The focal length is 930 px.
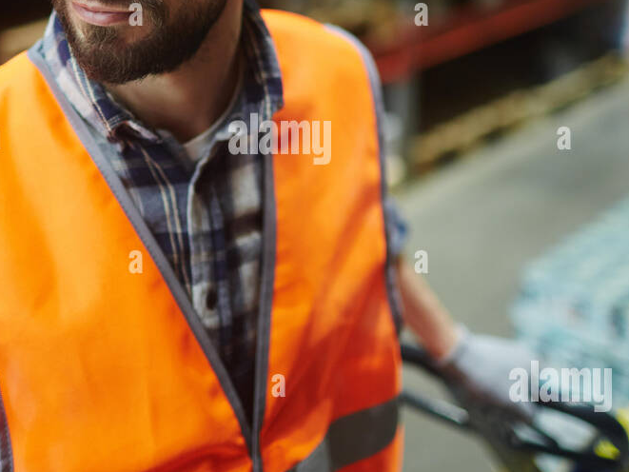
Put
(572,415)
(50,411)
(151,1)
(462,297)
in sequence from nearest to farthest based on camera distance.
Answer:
(151,1) → (50,411) → (572,415) → (462,297)

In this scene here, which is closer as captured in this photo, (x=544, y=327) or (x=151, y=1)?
(x=151, y=1)

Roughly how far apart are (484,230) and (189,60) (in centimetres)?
398

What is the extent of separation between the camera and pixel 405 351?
222 centimetres

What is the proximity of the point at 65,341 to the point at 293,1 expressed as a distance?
3.76 metres

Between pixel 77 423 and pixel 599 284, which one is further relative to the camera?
pixel 599 284

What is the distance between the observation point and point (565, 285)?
312 cm

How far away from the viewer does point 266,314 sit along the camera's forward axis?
63.0 inches

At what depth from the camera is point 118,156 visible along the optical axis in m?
1.45

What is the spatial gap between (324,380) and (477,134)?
4775 mm

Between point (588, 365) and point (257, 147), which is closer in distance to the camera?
point (257, 147)

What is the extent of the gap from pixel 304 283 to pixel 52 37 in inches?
23.7

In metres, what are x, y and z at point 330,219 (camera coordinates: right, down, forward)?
(0.03, -0.03, 1.73)

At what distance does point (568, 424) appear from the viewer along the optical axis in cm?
241

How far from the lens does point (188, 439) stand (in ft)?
4.97

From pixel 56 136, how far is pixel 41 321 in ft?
0.93

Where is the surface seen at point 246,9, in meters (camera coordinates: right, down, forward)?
(-0.12, -0.42, 1.69)

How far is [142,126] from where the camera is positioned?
1434mm

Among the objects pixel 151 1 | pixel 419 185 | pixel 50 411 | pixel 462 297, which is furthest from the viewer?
pixel 419 185

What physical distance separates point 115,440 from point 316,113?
2.40ft

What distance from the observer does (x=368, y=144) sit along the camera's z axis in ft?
6.27

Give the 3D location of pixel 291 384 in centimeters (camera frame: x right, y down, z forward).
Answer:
(-4, 26, 165)

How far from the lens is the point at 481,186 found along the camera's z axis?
5.64 meters
